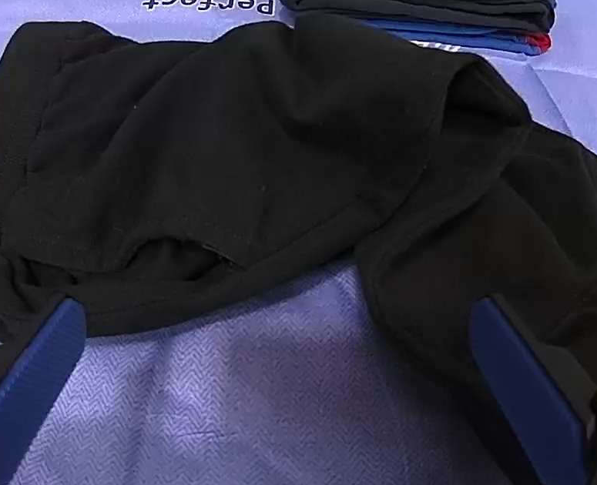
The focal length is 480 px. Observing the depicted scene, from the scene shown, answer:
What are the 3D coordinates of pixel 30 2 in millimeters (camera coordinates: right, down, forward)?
(-232, -199, 321)

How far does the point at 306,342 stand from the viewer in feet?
0.613

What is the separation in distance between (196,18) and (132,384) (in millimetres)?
269

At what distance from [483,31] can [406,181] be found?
0.233 metres

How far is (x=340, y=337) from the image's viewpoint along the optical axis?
0.620ft

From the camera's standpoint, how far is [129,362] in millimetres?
173

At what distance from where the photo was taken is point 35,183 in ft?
0.619

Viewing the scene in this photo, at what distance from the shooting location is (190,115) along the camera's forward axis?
18.8 cm

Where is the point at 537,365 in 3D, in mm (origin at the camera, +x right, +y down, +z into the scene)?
(48, 27, 86)

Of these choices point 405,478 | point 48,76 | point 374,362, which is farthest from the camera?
point 48,76

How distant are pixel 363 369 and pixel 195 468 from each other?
0.242 feet

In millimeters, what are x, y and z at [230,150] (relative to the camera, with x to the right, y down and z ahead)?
(-26, -36, 181)

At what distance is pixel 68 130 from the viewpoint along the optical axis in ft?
0.663

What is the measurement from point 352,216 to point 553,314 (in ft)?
0.291

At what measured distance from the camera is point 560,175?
0.614 ft

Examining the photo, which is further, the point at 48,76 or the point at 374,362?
the point at 48,76

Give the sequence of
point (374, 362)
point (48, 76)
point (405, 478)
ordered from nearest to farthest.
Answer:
point (405, 478) → point (374, 362) → point (48, 76)

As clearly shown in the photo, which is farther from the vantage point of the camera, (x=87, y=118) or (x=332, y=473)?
(x=87, y=118)

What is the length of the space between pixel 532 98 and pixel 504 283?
0.212 meters

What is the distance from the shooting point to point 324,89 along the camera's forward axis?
0.573 ft

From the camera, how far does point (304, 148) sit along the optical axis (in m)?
0.179

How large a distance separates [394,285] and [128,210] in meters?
0.105

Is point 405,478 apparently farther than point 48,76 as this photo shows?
No
